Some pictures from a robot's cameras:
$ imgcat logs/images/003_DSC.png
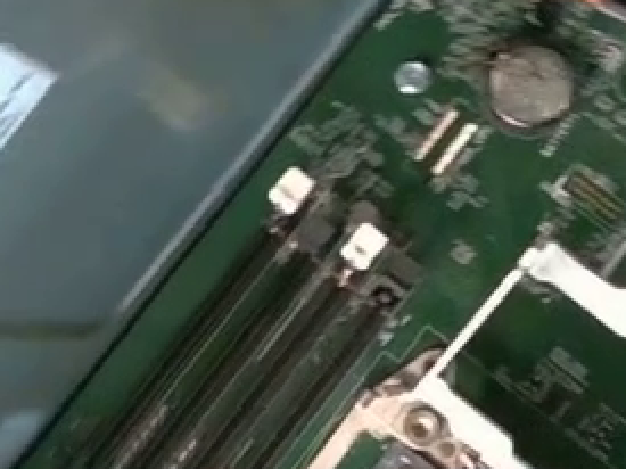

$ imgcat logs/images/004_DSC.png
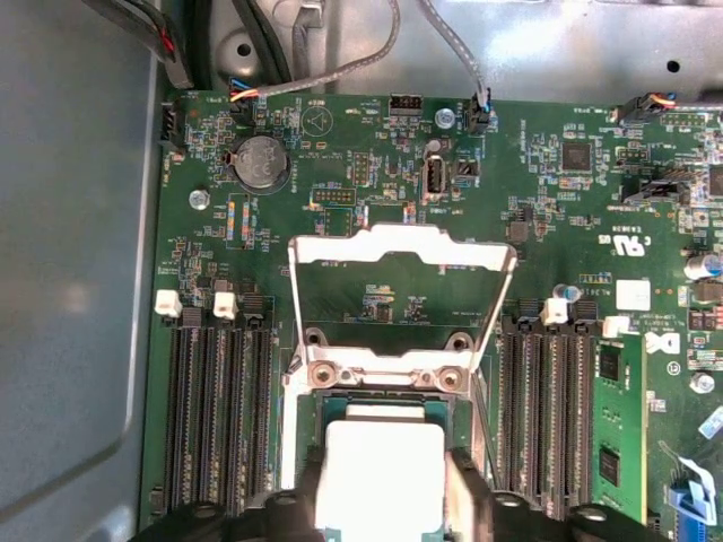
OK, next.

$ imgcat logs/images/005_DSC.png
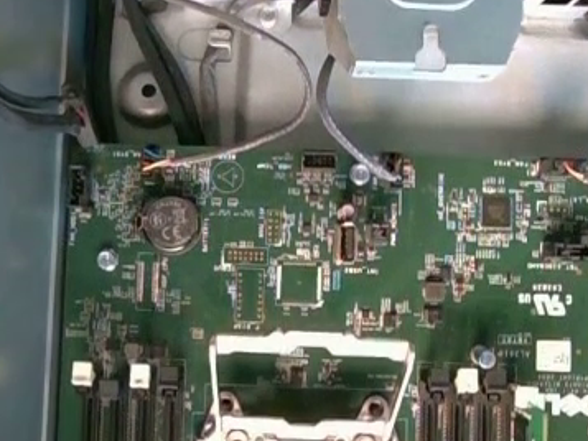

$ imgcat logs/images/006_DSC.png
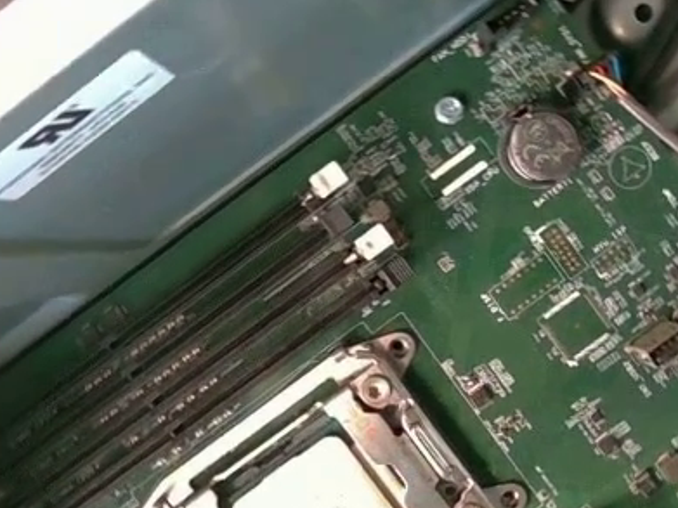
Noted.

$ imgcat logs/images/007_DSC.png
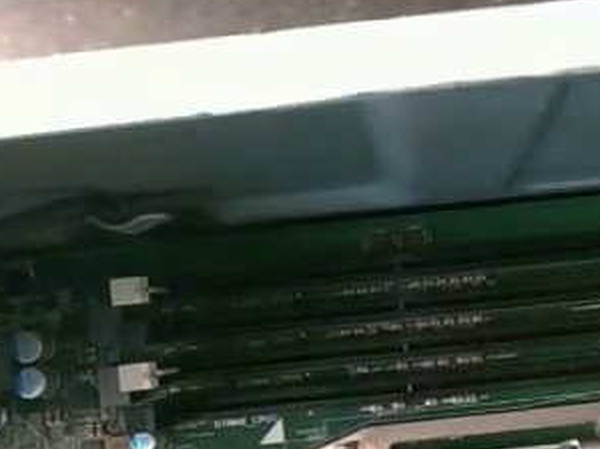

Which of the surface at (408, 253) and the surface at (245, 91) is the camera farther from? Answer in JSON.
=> {"estimate": "surface at (408, 253)"}
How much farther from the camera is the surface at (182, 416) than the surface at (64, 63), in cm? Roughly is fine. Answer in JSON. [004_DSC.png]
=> {"estimate_cm": 4}
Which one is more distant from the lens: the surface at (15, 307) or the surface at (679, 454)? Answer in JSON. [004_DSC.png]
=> {"estimate": "surface at (679, 454)"}
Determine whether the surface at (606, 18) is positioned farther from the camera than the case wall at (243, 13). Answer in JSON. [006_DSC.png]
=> {"estimate": true}
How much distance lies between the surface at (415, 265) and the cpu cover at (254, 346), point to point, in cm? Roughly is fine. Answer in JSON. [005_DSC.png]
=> {"estimate_cm": 7}
